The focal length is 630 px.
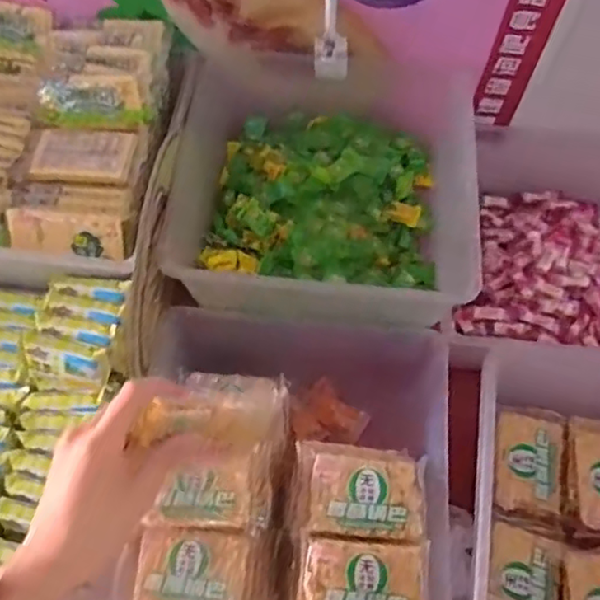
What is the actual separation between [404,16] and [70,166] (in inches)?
15.32

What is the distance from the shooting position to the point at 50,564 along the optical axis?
1.282ft

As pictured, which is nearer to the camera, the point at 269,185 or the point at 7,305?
the point at 7,305

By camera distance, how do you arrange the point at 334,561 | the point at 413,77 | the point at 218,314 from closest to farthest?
the point at 334,561
the point at 218,314
the point at 413,77

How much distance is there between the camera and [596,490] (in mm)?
622

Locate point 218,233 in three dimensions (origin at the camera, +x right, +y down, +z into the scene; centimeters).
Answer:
(-9.5, -7.8, 74.0)

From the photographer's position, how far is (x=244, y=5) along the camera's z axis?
66.0 centimetres

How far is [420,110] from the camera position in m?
0.733

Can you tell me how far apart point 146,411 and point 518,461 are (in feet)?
1.328

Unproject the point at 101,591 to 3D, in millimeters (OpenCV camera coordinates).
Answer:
(-170, 249, 539)

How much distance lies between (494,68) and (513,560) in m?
0.522

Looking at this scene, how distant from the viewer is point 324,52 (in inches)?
26.62

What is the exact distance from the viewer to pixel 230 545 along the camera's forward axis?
54.4 centimetres

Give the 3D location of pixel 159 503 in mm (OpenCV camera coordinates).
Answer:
(-123, 178, 551)

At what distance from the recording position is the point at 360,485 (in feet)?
1.862

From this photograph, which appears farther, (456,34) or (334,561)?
(456,34)

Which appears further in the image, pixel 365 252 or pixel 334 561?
pixel 365 252

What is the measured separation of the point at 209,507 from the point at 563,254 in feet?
1.704

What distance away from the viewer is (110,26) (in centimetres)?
67.7

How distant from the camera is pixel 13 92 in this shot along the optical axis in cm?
71.4

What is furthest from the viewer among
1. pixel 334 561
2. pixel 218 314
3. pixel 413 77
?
pixel 413 77

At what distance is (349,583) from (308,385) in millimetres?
271

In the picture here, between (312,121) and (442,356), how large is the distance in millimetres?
317
